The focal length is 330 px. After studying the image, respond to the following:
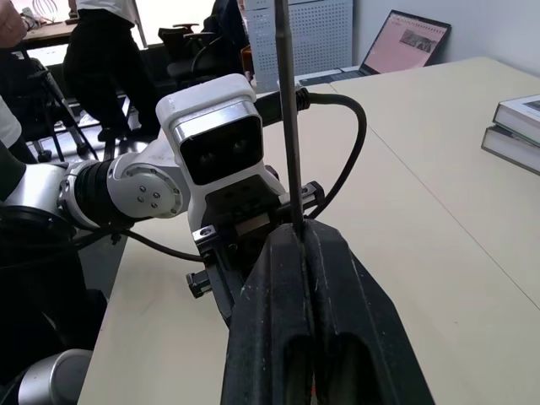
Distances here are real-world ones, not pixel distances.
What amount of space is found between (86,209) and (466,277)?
355 mm

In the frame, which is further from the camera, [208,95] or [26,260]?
[26,260]

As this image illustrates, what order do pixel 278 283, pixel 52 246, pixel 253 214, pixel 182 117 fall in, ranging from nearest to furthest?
pixel 278 283 < pixel 182 117 < pixel 253 214 < pixel 52 246

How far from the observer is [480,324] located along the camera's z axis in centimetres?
27.6

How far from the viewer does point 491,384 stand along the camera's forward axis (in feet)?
0.789

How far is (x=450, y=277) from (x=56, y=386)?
1.372ft

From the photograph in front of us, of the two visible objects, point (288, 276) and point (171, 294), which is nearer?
point (288, 276)

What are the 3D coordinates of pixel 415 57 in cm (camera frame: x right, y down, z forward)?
(44.0, -45.0, 98.2)

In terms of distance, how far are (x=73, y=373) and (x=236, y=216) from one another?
320mm

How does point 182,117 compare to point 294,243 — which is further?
point 182,117

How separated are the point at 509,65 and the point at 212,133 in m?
0.861

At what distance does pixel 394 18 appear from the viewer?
43.86 inches

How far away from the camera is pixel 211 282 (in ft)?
0.568

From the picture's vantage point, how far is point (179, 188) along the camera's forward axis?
26.1 centimetres

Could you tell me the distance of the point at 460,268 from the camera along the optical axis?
32.3cm

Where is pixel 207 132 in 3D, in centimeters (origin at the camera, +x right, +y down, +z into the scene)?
(-2.8, -3.4, 15.3)

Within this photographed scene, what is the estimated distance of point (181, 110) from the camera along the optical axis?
0.155 m

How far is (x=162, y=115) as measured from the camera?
6.29 inches

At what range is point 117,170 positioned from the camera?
0.268m

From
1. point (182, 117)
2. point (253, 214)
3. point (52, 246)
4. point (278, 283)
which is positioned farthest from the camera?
point (52, 246)

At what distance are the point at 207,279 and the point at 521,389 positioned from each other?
0.236 meters

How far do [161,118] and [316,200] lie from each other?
0.350 ft

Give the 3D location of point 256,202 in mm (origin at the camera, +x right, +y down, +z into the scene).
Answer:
(-7, -3, 194)
